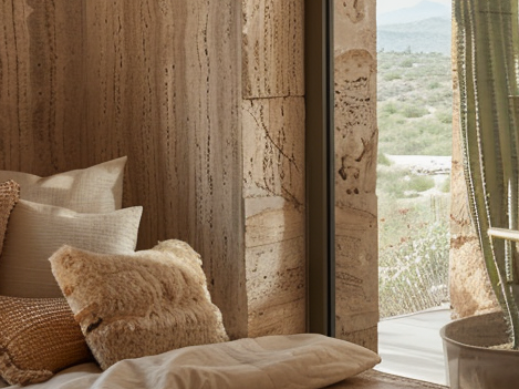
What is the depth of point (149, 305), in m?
2.814
